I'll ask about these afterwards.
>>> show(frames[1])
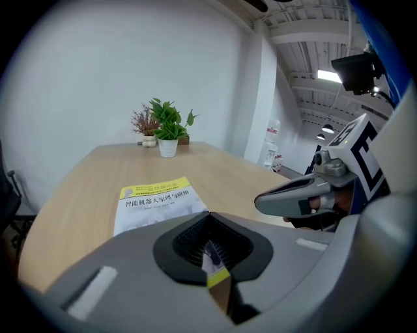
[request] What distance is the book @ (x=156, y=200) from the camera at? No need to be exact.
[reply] ~204mm.
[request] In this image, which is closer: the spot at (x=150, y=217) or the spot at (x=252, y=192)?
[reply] The spot at (x=150, y=217).
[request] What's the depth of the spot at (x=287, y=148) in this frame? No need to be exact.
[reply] ~3454mm.
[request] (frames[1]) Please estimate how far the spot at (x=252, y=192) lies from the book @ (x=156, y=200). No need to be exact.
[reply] ~294mm.
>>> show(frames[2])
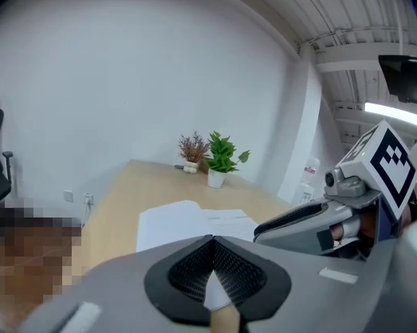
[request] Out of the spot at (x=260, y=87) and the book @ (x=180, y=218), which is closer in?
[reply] The book @ (x=180, y=218).
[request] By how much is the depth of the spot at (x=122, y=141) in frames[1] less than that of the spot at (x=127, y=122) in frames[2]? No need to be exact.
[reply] 111mm.
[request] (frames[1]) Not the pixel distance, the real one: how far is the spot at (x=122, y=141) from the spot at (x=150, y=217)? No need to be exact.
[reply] ~802mm.
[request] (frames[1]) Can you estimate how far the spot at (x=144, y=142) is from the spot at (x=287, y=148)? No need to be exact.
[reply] ~4746mm.
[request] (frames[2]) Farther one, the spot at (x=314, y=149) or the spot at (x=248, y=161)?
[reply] The spot at (x=314, y=149).
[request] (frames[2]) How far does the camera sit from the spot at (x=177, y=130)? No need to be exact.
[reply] ~916mm.
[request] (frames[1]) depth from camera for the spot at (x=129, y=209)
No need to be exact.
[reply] ~161mm.
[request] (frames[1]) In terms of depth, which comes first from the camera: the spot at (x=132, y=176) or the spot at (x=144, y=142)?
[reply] The spot at (x=132, y=176).
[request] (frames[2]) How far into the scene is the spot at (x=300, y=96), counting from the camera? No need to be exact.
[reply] ~1200mm.
